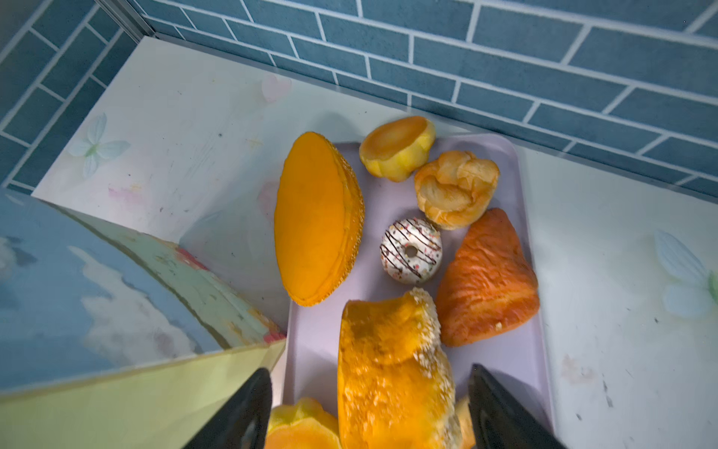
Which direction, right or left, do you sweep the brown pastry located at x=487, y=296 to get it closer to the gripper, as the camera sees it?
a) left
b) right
a
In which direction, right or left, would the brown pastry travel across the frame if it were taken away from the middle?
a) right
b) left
a
